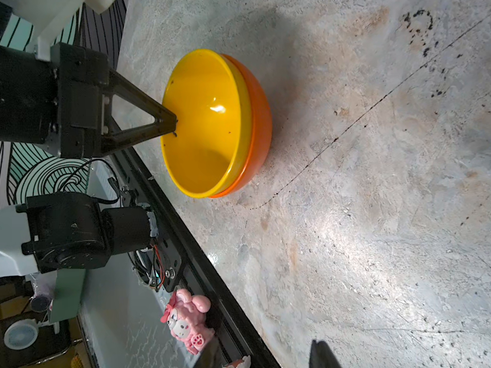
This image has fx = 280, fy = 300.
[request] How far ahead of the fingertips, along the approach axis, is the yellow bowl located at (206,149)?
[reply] 0.212 meters
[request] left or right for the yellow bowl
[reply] Left
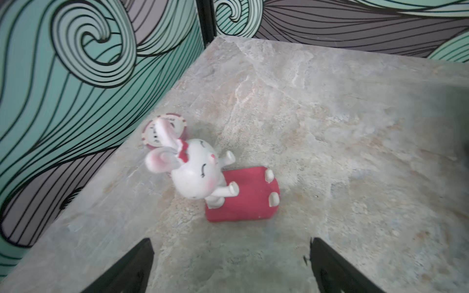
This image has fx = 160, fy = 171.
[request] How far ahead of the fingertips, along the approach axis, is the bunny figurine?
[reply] 0.033 meters
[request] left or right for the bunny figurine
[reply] Left
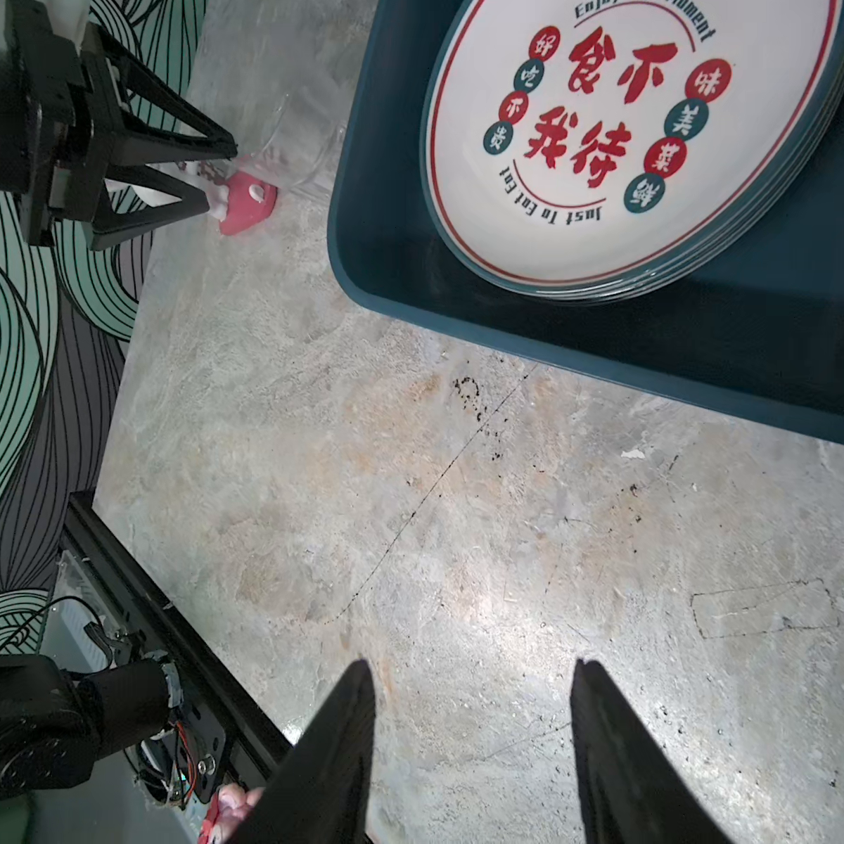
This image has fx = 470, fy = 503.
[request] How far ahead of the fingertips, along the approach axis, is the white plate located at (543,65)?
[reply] 0.245 meters
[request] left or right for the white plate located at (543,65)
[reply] Right
